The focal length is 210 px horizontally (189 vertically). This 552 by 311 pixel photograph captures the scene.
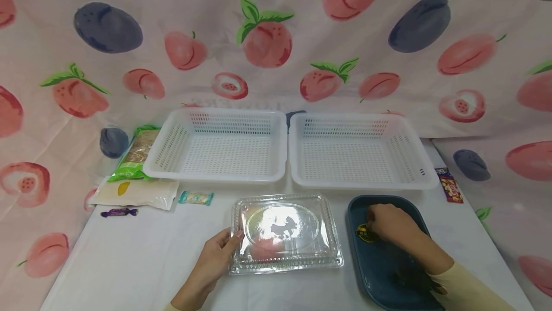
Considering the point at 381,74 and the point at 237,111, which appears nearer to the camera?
the point at 381,74

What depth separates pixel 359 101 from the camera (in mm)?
582

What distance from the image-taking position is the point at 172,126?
0.605 meters

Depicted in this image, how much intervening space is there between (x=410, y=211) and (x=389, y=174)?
0.516ft

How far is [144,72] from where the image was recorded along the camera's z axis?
0.503 metres

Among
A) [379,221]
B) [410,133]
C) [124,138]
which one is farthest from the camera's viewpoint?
[124,138]

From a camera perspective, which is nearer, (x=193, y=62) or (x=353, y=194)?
(x=193, y=62)

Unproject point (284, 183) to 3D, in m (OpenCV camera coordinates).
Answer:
(0.026, 0.086, 0.591)

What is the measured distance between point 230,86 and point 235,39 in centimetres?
13.9

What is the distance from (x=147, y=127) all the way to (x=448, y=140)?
1007 millimetres

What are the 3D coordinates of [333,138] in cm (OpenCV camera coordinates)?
(19.1, -6.5, 68.0)

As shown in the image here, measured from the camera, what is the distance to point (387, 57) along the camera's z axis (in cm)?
46.5

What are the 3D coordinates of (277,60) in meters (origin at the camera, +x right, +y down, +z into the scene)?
(0.005, -0.242, 0.474)

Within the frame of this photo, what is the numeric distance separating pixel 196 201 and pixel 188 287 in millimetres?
242

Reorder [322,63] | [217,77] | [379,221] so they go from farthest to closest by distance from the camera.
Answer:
[217,77] > [322,63] > [379,221]

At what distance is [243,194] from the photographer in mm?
575

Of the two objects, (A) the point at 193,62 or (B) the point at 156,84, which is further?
(B) the point at 156,84

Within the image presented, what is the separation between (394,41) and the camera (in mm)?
431

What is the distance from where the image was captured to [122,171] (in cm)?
58.7

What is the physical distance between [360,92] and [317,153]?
22.8 centimetres

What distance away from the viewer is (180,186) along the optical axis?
574mm

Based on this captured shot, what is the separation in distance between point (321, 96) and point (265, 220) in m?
0.384

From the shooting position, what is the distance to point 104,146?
580 mm
